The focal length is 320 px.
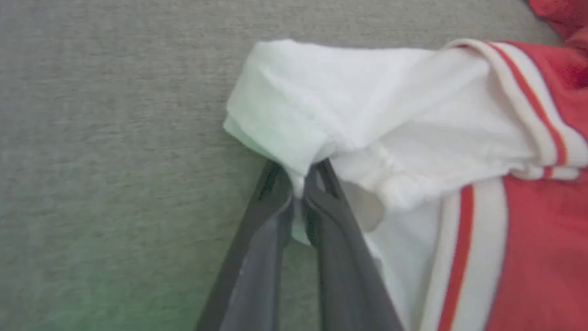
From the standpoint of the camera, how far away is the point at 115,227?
85 mm

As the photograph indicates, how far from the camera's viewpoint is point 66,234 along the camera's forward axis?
0.082 metres

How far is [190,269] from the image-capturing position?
8.7 cm

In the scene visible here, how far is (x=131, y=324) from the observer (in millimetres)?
79

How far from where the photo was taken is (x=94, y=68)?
100mm

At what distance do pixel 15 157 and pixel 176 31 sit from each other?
64 mm

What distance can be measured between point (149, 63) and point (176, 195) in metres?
0.048

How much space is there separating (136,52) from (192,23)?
23mm

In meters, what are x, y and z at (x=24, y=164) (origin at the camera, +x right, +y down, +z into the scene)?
(-0.074, 0.000, 0.085)

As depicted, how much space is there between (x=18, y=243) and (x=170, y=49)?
72 mm

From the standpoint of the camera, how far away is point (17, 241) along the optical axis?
0.079 meters

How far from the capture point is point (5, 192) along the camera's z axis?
0.269ft

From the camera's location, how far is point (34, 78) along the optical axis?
9.4 cm

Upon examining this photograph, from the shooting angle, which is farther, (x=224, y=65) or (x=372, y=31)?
(x=372, y=31)

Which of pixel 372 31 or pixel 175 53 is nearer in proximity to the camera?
pixel 175 53

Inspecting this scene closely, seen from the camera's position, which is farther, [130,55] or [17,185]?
[130,55]

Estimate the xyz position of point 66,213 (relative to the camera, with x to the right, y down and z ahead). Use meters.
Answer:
(-0.060, 0.013, 0.083)
